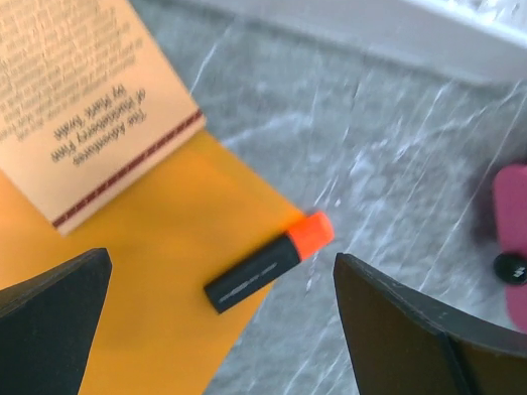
Q1. Should someone push the pale printed booklet leftward, as the camera sees it, to bring it within the gripper's reach?
A1. no

Q2. Looking at this photo, which side of the orange folder holds the orange cap at (311, 233), left or right?
A2. right

Q3. Measuring distance in pixels from the image's bottom edge, which of the pale printed booklet or the orange folder is farther?
A3. the pale printed booklet

Q4. Is a leftward move in the image the correct choice for getting from the orange cap at (311, 233) to the orange folder?
A4. yes

Q5. Pushing the pale printed booklet leftward: does that bring it nearer the image centre?
A5. no

